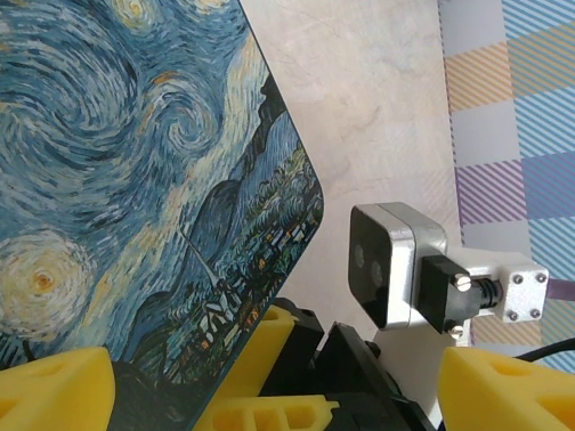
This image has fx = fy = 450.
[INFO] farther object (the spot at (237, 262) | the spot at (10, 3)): The spot at (237, 262)
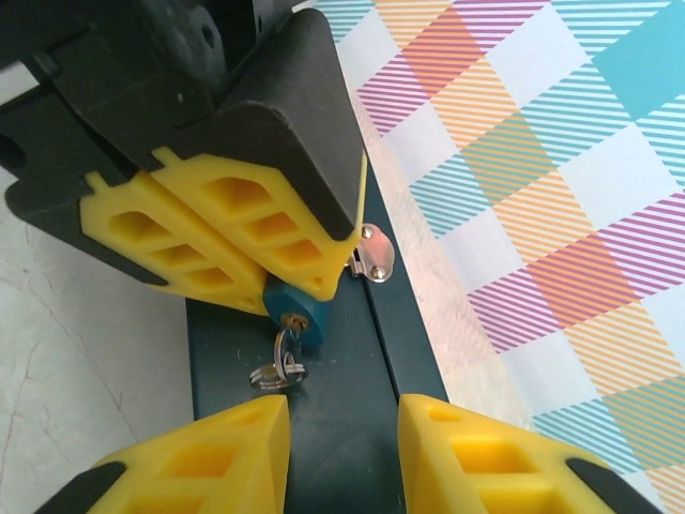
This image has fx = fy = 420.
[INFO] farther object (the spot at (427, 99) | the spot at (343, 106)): The spot at (427, 99)
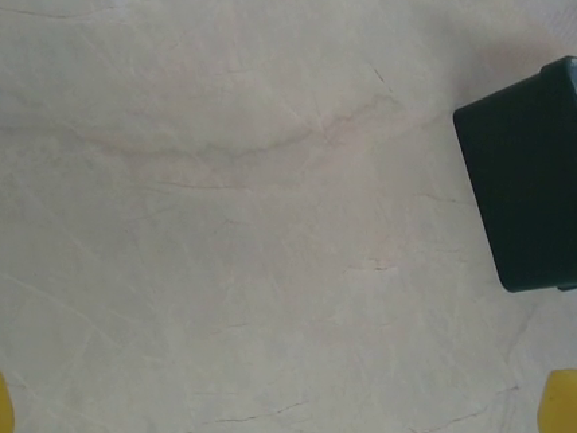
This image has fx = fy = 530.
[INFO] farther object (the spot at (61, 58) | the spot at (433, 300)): The spot at (433, 300)
